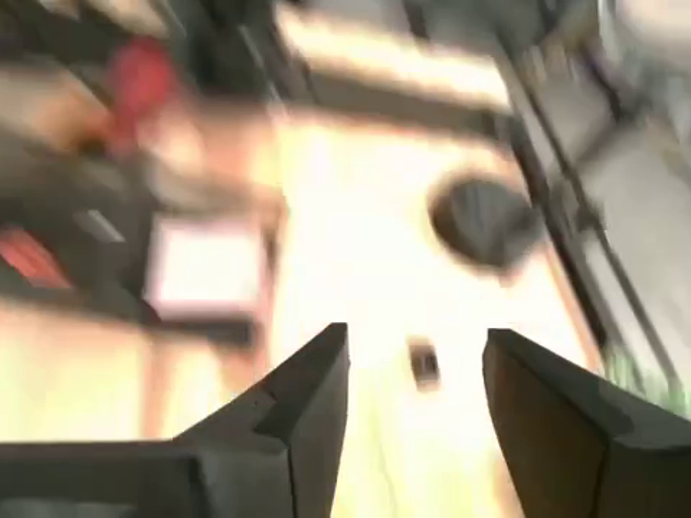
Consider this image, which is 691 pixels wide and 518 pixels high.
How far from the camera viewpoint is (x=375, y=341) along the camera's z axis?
369mm

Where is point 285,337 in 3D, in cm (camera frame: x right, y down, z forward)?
(-4.3, 5.8, 34.8)

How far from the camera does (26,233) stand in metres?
0.317

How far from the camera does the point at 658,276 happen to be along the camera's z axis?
196.7 cm

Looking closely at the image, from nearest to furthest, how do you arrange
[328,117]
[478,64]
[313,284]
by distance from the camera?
[313,284]
[328,117]
[478,64]

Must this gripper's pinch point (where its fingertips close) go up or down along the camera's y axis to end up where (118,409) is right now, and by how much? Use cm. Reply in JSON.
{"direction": "down", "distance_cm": 7.2}

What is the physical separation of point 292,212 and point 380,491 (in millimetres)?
235

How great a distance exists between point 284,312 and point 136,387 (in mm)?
111

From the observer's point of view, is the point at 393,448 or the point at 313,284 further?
the point at 313,284

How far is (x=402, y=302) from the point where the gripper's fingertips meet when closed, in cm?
29.1

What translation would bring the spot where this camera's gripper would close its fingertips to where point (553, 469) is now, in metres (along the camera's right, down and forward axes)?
(0.014, 0.014, -0.038)

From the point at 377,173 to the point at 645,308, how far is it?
1.833 m

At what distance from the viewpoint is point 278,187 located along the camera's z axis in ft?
1.403

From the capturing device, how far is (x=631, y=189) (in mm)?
2276

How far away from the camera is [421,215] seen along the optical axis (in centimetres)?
46.5

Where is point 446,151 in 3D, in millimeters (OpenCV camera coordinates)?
(118, -125, 535)

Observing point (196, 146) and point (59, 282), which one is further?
point (196, 146)

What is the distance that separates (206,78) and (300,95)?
0.093 metres

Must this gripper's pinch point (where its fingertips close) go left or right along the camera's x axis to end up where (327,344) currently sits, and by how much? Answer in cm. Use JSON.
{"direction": "left", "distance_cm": 2.2}

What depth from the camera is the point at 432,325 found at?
0.395 metres

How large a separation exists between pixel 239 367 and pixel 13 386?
0.127m

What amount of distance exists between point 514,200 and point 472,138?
0.124 meters

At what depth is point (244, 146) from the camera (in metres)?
0.442

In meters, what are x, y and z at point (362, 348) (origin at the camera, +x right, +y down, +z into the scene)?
(0.013, 0.070, 0.362)

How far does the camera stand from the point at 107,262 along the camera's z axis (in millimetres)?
321

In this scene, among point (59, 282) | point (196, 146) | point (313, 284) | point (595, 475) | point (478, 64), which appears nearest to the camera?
point (595, 475)
